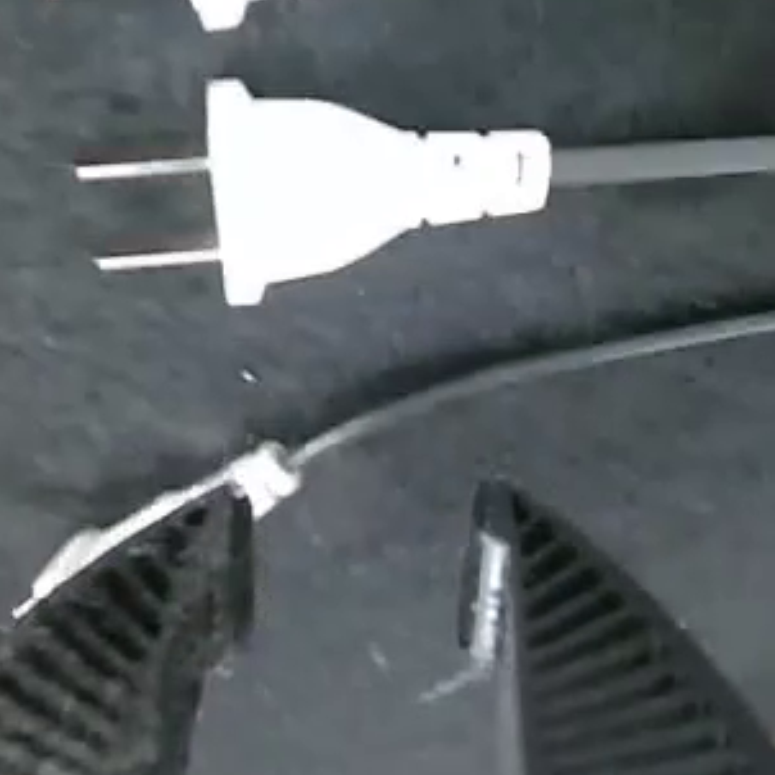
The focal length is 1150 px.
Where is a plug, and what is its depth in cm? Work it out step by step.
Pixel: (314, 183)
Opposite edges: (296, 279), (326, 104)
Size in the image = √((326 - 296)² + (279 - 104)²) = 178 px
Physical size ≈ 2.1 cm
Depth = focal length · physical size / size in the image = 1150 · 2.1 / 178 = 13.6 cm
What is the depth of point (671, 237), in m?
0.149
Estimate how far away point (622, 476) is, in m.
0.182
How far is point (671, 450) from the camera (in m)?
0.180
